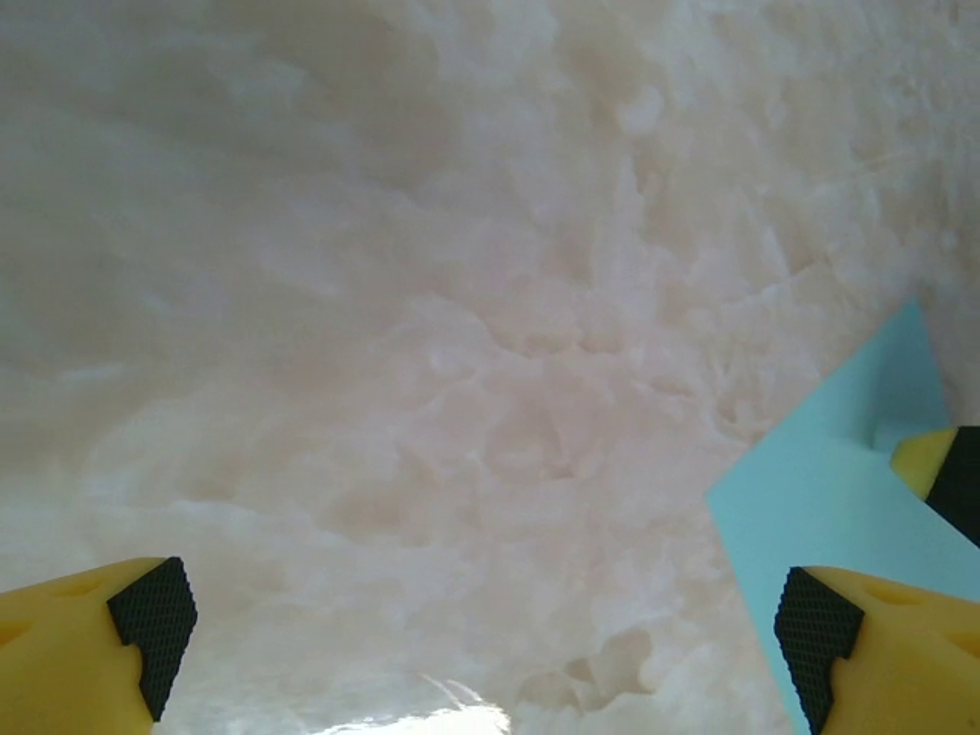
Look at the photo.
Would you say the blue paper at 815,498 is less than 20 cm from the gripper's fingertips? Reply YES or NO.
NO
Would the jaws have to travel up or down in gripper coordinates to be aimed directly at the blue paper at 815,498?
down
